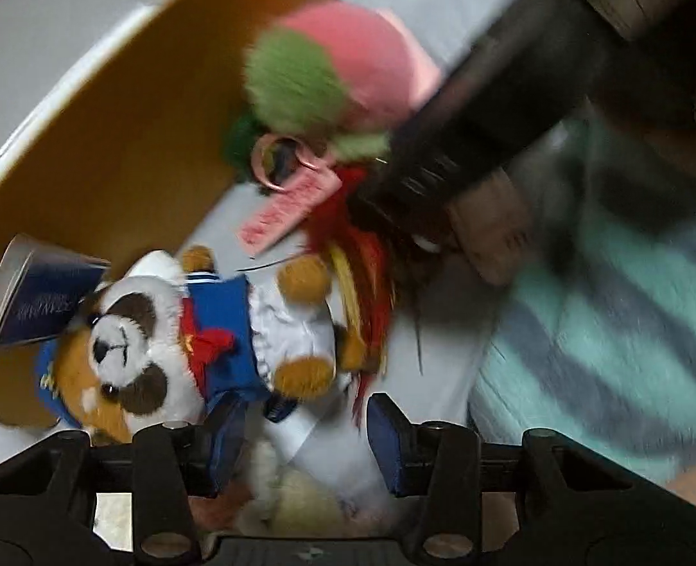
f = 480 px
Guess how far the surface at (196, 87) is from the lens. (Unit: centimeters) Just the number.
20.6
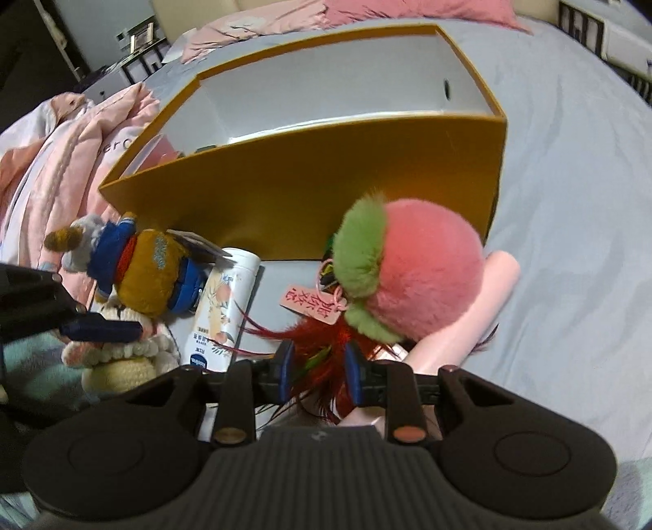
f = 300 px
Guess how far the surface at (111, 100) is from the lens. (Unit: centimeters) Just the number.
37.1
